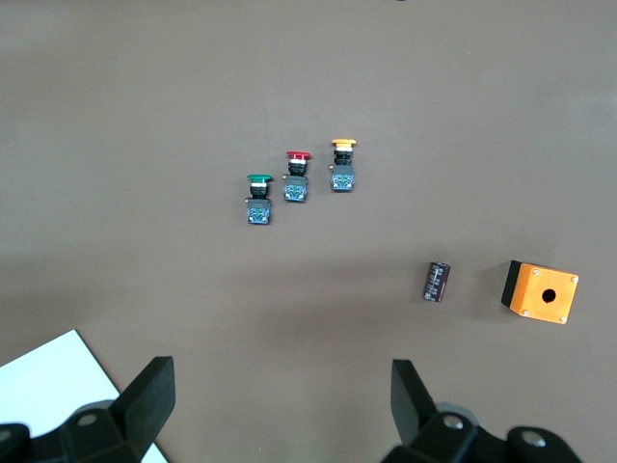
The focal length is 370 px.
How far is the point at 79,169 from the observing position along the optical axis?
2.064ft

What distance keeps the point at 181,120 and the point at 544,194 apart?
1.995 feet

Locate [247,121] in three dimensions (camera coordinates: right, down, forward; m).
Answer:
(-0.104, -0.183, 0.610)

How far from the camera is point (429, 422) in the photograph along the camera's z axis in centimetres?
10.7

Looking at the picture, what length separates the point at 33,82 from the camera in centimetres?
61.4

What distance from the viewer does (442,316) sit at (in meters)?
0.638

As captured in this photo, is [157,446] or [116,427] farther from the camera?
[157,446]

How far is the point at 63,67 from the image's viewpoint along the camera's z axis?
0.609 metres

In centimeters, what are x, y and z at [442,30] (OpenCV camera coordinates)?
(20.7, -31.8, 58.1)

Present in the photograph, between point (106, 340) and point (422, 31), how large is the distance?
0.751 meters

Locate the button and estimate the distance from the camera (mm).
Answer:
(259, 199), 605 mm

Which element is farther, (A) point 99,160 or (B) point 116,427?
(A) point 99,160

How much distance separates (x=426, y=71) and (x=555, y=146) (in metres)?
0.241

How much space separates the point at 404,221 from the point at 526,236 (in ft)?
0.674

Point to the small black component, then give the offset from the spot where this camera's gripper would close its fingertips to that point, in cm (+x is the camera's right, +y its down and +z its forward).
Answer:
[437,280], offset (21.6, 1.7, 44.2)

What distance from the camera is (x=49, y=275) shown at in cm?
65.4

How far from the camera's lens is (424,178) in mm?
611

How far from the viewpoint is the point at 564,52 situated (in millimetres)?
579

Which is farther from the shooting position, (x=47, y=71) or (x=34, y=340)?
(x=34, y=340)
